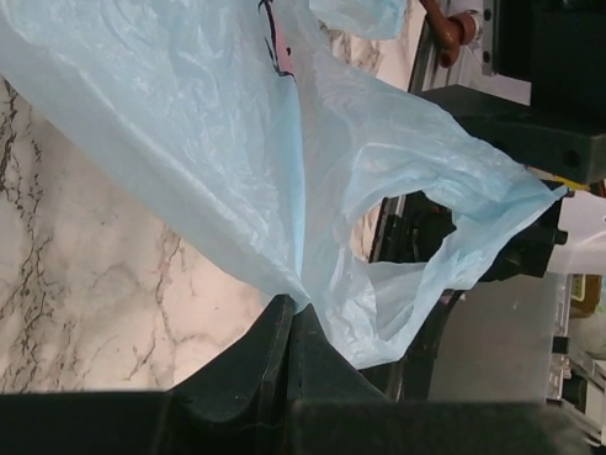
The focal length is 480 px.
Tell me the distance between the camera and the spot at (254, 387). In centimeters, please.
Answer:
roughly 7.8 cm
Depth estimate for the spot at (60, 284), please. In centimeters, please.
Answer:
roughly 26.7 cm
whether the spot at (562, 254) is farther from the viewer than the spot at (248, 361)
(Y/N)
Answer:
Y
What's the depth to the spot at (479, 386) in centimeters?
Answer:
roughly 62.0 cm
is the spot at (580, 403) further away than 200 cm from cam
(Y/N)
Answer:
N
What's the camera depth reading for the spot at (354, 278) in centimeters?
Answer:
roughly 16.5 cm
